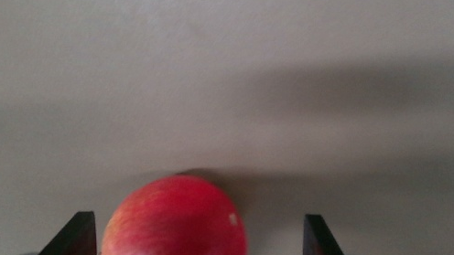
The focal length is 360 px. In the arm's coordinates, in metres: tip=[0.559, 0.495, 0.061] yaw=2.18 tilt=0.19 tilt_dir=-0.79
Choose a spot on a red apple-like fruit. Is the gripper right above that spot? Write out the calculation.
Red apple-like fruit: at (173, 247)
Spot straight below the gripper: (213, 198)
Gap right in the picture ≈ -0.017 m
Gap up in the picture ≈ -0.017 m
Picture right, in the arm's axes = (cos(yaw), sin(yaw)) = (cos(2.18), sin(2.18)) = (-0.572, 0.820)
Picture up, in the arm's axes = (-sin(yaw), cos(yaw)) = (-0.820, -0.572)
Move = gap right · picture right + gap up · picture up = -0.017 · (-0.572, 0.820) + (-0.017) · (-0.820, -0.572) = (0.024, -0.004) m
Goal = tip + move = (0.559, 0.495) + (0.024, -0.004) = (0.583, 0.491) m
Distance to move = √(0.024² + (-0.004)²) = 0.024 m
Lined up (within 0.02 m)? 0.024 ≥ 0.02, so no
